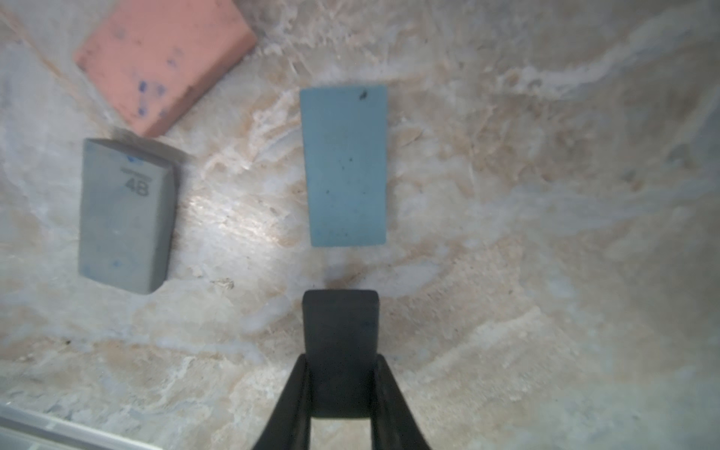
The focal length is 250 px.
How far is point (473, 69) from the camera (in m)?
0.077
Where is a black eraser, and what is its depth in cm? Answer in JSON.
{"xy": [340, 335], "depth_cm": 8.1}
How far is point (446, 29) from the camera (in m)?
0.074
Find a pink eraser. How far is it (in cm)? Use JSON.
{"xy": [164, 62], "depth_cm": 6.8}
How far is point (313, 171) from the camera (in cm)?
7.6
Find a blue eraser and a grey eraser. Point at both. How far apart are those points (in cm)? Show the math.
Blue eraser: at (345, 166), depth ≈ 7.6 cm
Grey eraser: at (125, 214), depth ≈ 8.1 cm
Offset in the image plane ≈ 7.2 cm
Depth offset = 8.1 - 7.6 = 0.5 cm
Total distance = √(offset in the image plane² + depth offset²) = √(7.2² + 0.5²) = 7.2 cm
